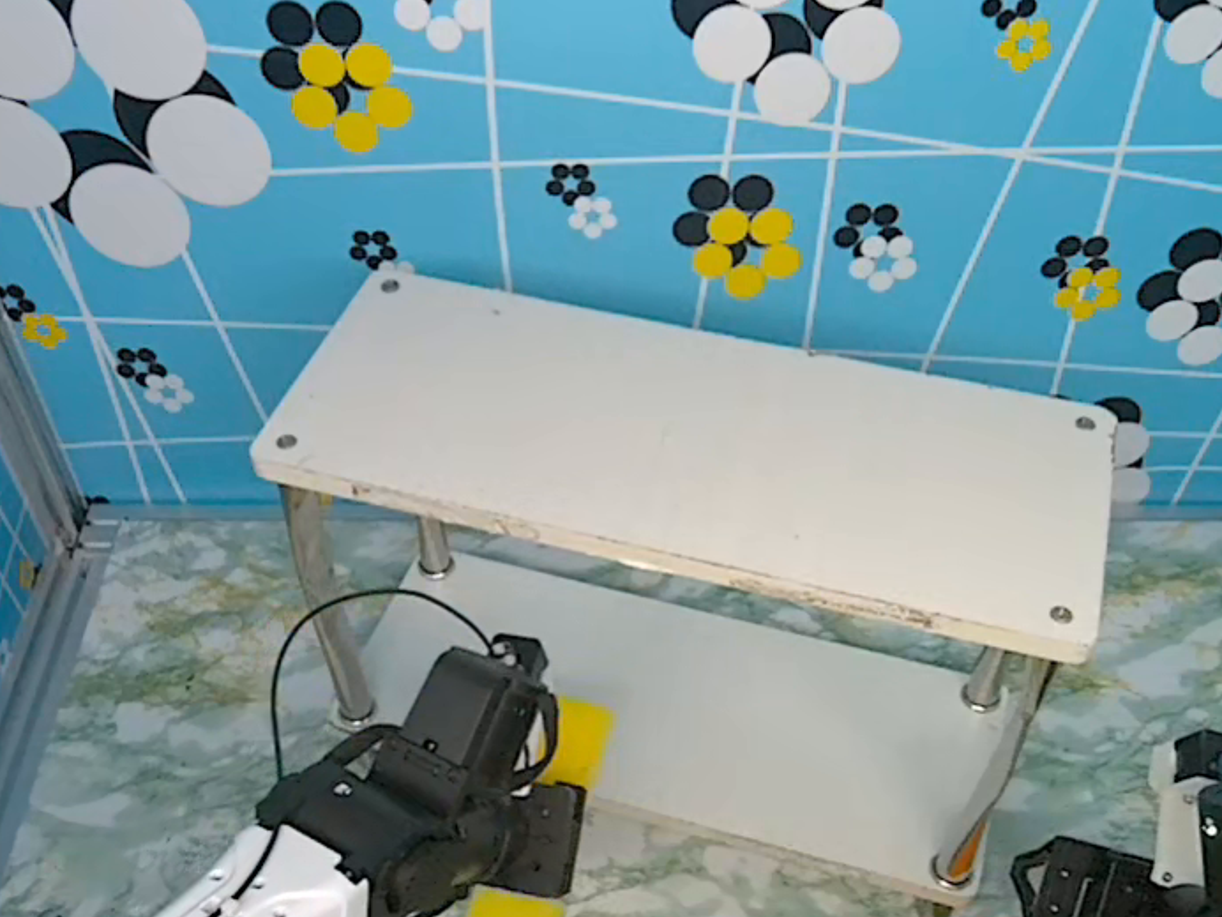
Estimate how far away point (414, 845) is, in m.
0.599
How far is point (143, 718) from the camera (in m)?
1.088
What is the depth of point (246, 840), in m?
0.570
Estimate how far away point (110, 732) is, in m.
1.080
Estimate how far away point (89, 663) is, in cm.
112.6
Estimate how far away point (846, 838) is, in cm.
93.5
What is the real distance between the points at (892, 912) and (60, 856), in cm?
64.3
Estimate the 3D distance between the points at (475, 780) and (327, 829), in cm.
10.0
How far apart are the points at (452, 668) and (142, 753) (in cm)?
52.9
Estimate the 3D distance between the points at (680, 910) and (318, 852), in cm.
45.3
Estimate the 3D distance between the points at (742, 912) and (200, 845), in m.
0.422
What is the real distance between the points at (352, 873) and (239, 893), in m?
0.049
